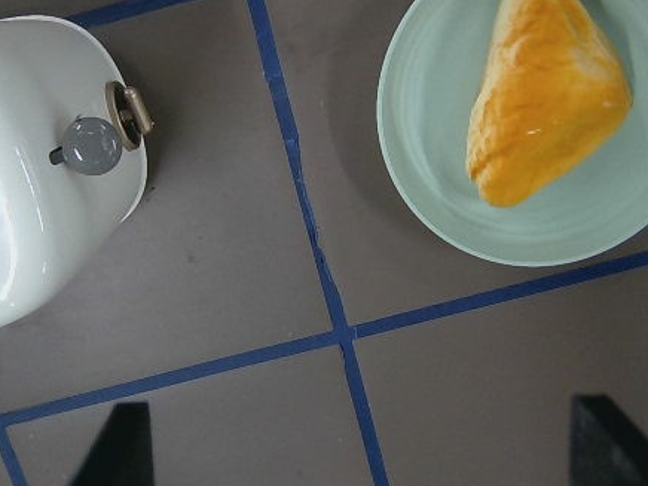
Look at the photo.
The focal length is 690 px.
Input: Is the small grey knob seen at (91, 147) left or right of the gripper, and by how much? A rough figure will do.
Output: Left: 10 cm
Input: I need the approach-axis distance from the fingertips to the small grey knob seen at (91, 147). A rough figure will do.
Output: Roughly 13 cm
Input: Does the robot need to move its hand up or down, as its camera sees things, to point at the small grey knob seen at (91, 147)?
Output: Up
